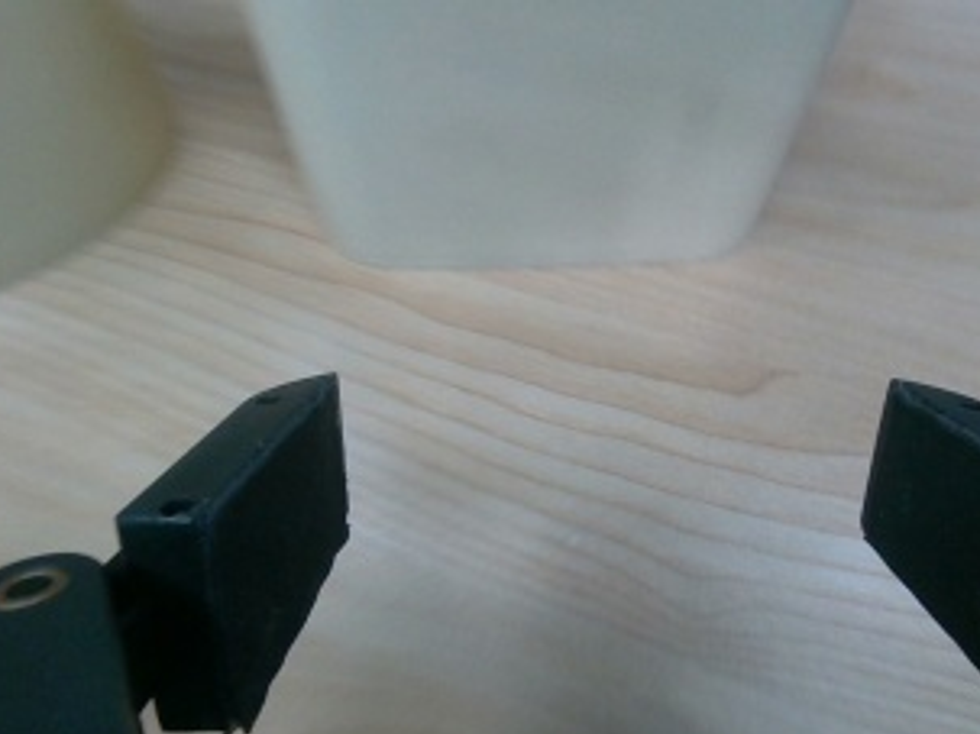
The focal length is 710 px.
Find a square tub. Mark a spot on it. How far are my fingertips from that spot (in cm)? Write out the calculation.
Where the fingertips would meet: at (591, 428), depth ≈ 11.2 cm
Square tub: at (548, 130), depth ≈ 17.5 cm
Forward = object depth - fingertip depth = 17.5 - 11.2 = 6.3 cm
Right of the fingertips ≈ -0.6 cm
Down from the fingertips ≈ -7.0 cm
Distance = √(forward² + right² + down²) = √(6.3² + (-0.6)² + (-7.0)²) = 9.4 cm
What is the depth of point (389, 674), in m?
0.145
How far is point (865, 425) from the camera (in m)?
0.186
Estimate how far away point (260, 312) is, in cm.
20.2
